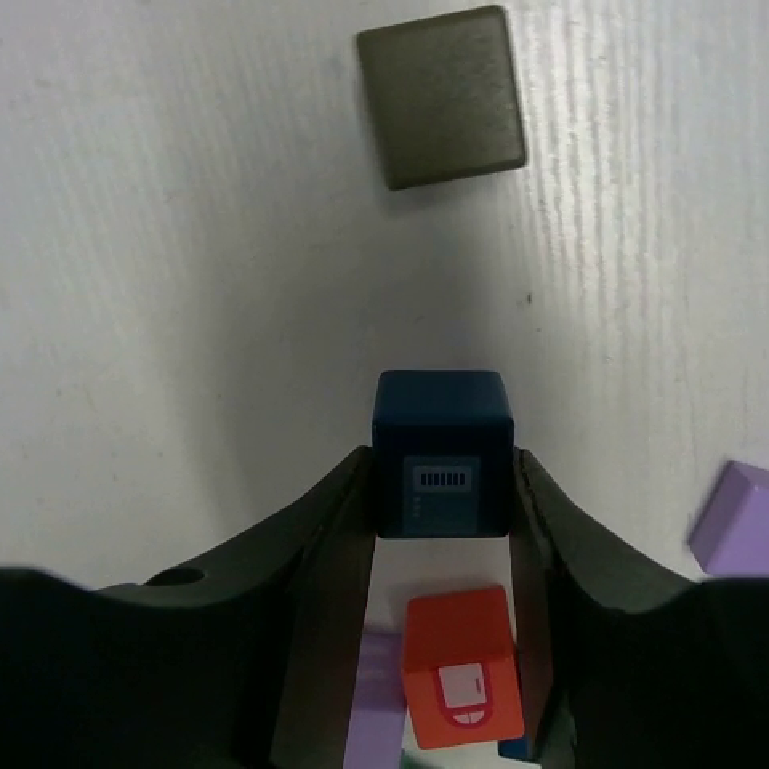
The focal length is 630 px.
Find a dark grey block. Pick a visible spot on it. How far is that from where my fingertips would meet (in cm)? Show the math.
Where the fingertips would meet: pixel (444, 464), depth ≈ 14.9 cm
Dark grey block: pixel (441, 87), depth ≈ 11.8 cm
Forward = object depth - fingertip depth = 11.8 - 14.9 = -3.1 cm
Right of the fingertips ≈ 0.1 cm
Down from the fingertips ≈ -7.5 cm
Total distance = sqrt(forward^2 + right^2 + down^2) = sqrt((-3.1)^2 + 0.1^2 + (-7.5)^2) = 8.1 cm
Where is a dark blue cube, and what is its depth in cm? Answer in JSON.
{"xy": [444, 423], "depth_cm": 13.0}
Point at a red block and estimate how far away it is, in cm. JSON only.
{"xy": [462, 689], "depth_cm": 16.5}
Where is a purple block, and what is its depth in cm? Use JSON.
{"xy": [768, 524], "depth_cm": 16.8}
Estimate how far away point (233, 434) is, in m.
0.172
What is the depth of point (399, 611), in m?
0.192
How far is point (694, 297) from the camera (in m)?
0.162
